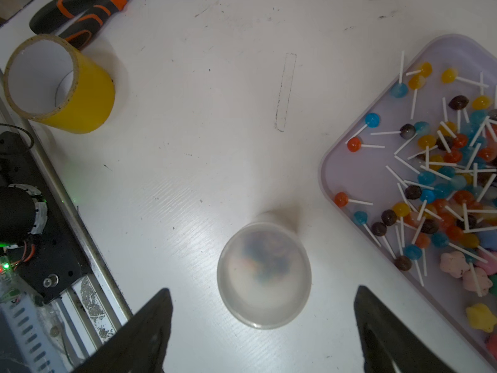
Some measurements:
[request] Where is the capped jar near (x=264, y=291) left-right relative to the gripper fingers, and how far? Answer in m. Answer in a sentence.
[reply] The sideways correction needed to align the end effector with the capped jar is 0.003 meters to the right.
[request] How far in front of the end effector tip, along its axis, is the capped jar? Answer in m. Answer in a sentence.
[reply] The remaining forward travel before the fingers are even with the capped jar is 0.018 meters.
